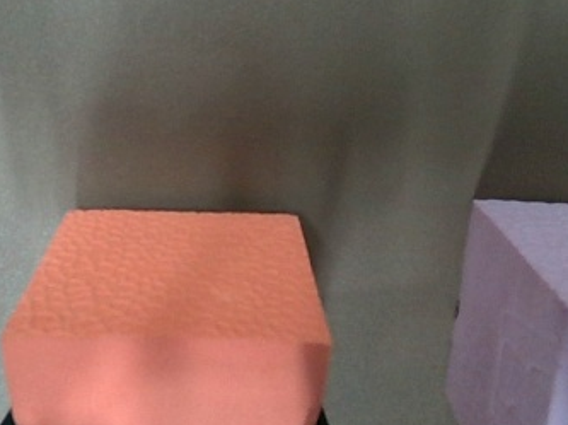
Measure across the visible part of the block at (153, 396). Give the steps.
Actual size ≈ 5.7 cm
Edges: (11, 396), (321, 396)
Size in pixels = 321 - 11 = 310 px
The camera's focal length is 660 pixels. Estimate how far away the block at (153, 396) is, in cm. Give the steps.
Depth = focal length * actual size / size in pixels = 660 * 5.7 / 310 = 12.1 cm
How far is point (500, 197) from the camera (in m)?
0.178
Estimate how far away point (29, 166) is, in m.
0.172
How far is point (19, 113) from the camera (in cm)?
16.8
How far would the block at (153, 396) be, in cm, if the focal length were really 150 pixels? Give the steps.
Depth = focal length * actual size / size in pixels = 150 * 5.7 / 310 = 2.8 cm
